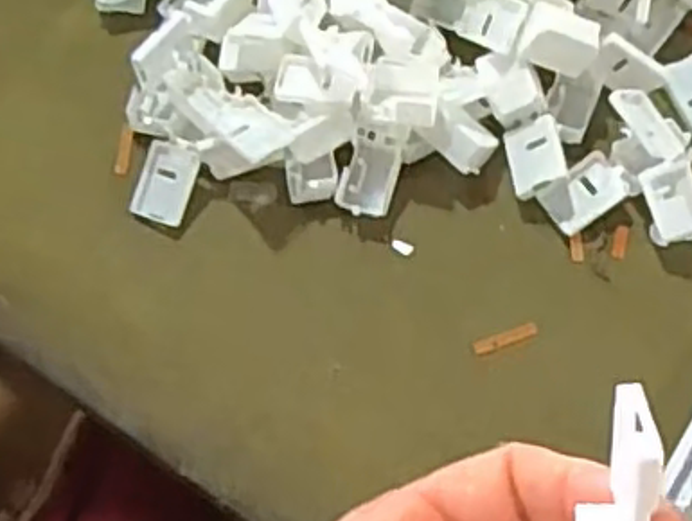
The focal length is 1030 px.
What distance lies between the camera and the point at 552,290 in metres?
0.346

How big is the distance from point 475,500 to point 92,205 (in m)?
0.197

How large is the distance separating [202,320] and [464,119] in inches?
4.44

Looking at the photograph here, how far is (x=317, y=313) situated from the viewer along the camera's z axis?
34.7cm

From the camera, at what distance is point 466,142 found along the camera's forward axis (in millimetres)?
350

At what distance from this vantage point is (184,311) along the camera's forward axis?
34.7cm

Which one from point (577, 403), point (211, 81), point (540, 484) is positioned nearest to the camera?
point (540, 484)

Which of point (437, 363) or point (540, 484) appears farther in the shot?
point (437, 363)

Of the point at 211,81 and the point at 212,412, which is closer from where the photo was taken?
the point at 212,412

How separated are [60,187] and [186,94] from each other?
2.29 inches

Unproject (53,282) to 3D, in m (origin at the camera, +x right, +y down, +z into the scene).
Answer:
(-0.102, 0.008, 0.358)

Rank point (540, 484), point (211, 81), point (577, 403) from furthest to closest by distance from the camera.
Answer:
point (211, 81)
point (577, 403)
point (540, 484)

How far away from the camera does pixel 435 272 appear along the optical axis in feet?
1.156

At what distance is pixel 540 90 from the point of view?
357 mm

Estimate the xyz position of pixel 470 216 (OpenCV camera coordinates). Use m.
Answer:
(0.043, -0.016, 0.360)

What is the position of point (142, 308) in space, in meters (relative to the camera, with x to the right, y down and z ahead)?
(-0.069, 0.016, 0.349)

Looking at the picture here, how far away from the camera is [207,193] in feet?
1.200

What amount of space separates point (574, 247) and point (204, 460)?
0.142m

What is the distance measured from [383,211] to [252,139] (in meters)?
0.052

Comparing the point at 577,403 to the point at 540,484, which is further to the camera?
the point at 577,403

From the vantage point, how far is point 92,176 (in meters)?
0.376

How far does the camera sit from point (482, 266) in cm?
35.2

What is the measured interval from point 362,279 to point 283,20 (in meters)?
0.094
